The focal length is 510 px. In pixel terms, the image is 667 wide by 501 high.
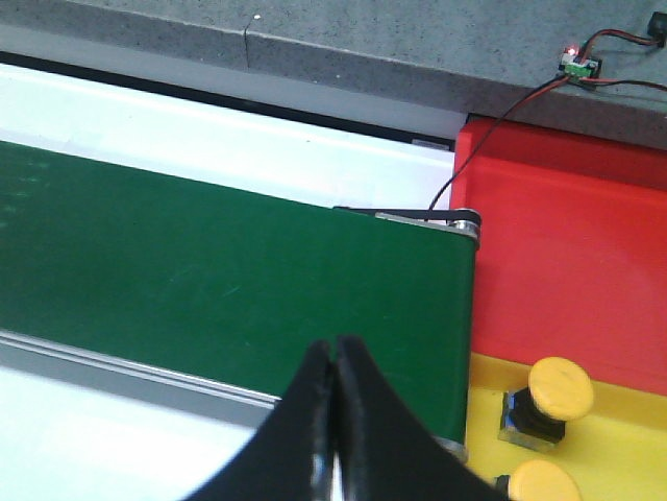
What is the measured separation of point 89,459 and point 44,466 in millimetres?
28

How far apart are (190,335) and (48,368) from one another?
0.134 metres

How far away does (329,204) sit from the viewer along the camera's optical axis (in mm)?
481

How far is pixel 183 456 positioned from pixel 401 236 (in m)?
0.212

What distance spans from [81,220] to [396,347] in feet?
0.781

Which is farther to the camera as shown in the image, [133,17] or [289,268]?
[133,17]

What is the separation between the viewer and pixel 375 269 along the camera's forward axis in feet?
1.172

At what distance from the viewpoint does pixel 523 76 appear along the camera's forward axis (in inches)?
17.99

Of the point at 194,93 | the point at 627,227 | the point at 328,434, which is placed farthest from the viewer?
the point at 194,93

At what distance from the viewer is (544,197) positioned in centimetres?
49.9

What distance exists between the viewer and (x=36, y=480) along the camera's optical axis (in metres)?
0.331

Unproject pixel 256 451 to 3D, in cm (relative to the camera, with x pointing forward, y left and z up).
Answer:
(7.1, 1.0, -2.9)

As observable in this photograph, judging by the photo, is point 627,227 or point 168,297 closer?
point 168,297

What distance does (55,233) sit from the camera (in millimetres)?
362

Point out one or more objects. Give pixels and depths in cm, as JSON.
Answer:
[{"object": "small circuit board", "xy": [578, 68], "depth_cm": 44.4}, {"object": "yellow tray", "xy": [615, 444], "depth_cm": 36.2}, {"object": "red tray", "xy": [568, 261], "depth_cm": 45.4}, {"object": "grey stone ledge", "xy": [417, 47], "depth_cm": 47.5}, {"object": "green conveyor belt", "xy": [229, 282], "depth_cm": 34.5}]

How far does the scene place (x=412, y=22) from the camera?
1.640 ft

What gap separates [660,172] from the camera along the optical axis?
0.497m

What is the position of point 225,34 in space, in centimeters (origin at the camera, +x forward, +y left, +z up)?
(47.6, 9.6, 18.7)
